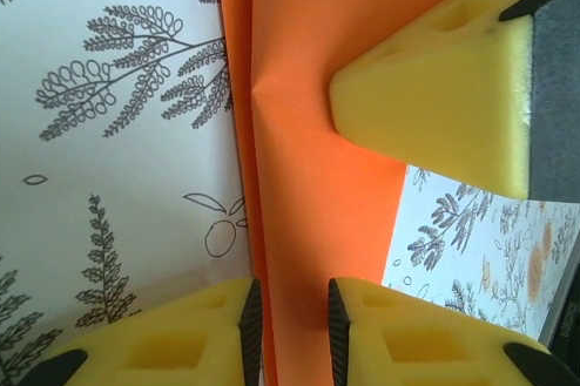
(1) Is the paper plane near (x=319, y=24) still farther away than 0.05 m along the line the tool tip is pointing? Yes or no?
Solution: no
